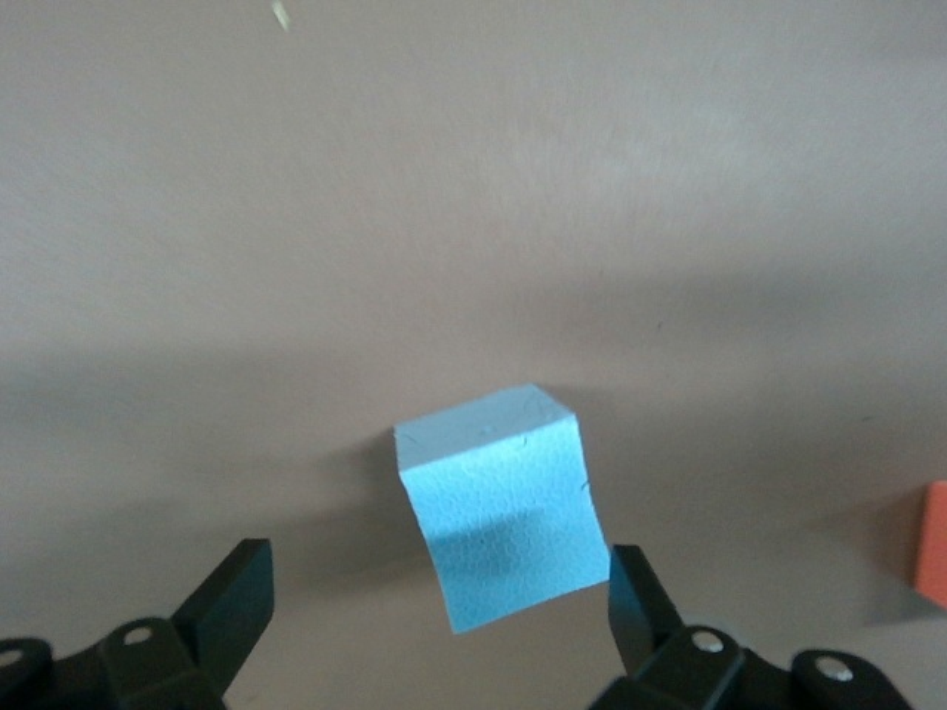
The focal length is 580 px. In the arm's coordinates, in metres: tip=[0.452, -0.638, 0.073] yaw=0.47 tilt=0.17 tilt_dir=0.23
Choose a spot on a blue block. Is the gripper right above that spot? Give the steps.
Blue block: at (491, 466)
Spot straight below the gripper: (438, 558)
Offset right in the picture ≈ 0.018 m
Offset up in the picture ≈ 0.028 m
Picture right, in the arm's axes = (cos(yaw), sin(yaw)) = (cos(0.47), sin(0.47)) = (0.892, 0.453)
Picture up, in the arm's axes = (-sin(yaw), cos(yaw)) = (-0.453, 0.892)
Move = offset right × picture right + offset up × picture up = 0.018 × (0.892, 0.453) + 0.028 × (-0.453, 0.892) = (0.003, 0.033) m
New position = tip + move = (0.452, -0.638) + (0.003, 0.033) = (0.455, -0.605) m
Distance to move = √(0.003² + 0.033²) = 0.033 m
Lined up (within 0.02 m)? 0.033 ≥ 0.02, so no
